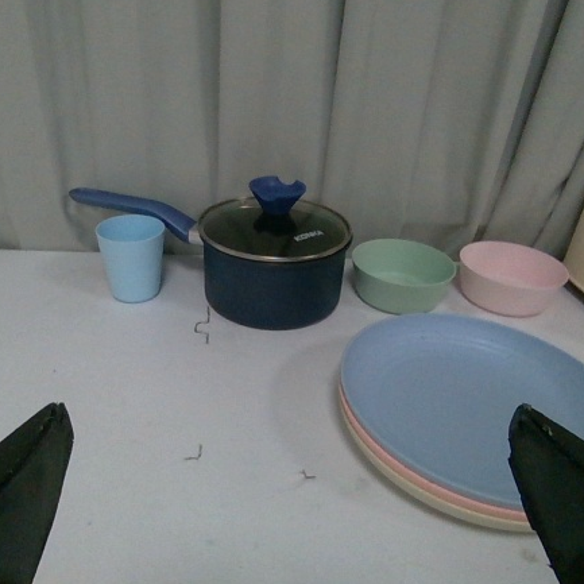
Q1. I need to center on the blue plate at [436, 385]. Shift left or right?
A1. right

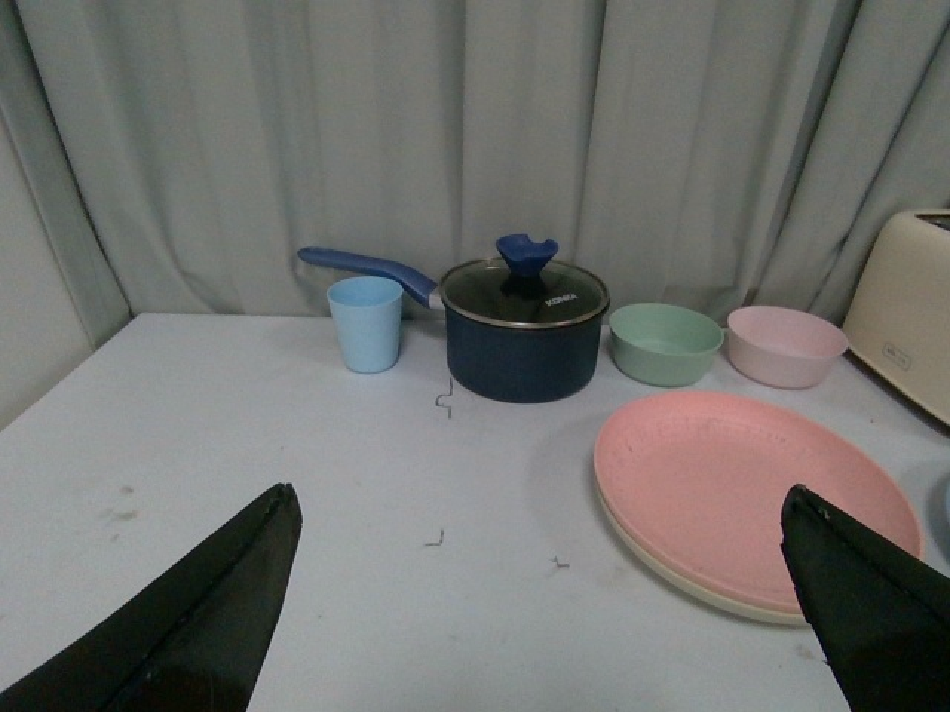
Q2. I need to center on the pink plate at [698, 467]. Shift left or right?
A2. right

